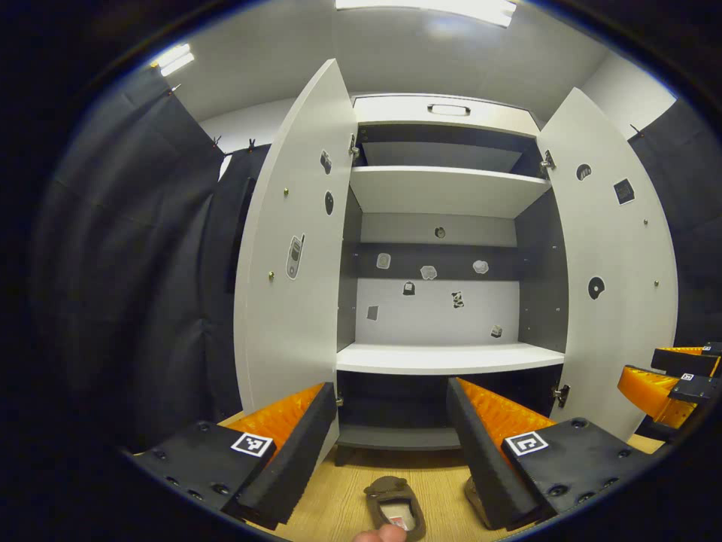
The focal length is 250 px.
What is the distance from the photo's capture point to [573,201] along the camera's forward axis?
13.73 inches

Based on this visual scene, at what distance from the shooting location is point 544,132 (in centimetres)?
39.0

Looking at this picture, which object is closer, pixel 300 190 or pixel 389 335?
pixel 300 190

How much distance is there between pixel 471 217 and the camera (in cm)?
74.0

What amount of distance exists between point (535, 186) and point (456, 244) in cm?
33.6

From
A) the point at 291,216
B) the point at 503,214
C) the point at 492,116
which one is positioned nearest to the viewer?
the point at 291,216

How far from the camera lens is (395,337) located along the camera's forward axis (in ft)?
2.359

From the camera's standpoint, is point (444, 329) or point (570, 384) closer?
point (570, 384)

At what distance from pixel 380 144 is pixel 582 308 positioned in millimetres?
742

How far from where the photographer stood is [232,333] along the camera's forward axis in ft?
3.360

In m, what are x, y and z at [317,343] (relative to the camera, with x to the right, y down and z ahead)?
(-0.072, 0.131, 0.368)

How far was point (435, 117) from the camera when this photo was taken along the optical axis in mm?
520

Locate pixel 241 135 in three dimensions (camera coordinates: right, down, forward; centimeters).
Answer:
(-85.9, -105.0, 125.9)

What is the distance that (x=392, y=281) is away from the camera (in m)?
0.751

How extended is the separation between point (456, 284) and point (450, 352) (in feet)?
0.842

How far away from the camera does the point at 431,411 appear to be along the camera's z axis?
0.538 metres

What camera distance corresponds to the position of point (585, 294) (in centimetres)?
32.3

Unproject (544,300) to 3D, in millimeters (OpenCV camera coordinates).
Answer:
(485, 89, 499)

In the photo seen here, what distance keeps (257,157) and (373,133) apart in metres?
0.950

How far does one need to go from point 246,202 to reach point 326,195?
955 mm

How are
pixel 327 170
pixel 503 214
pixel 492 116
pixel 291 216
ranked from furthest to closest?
1. pixel 503 214
2. pixel 492 116
3. pixel 327 170
4. pixel 291 216

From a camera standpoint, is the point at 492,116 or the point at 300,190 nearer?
the point at 300,190

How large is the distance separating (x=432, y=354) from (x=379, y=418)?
9.55 inches
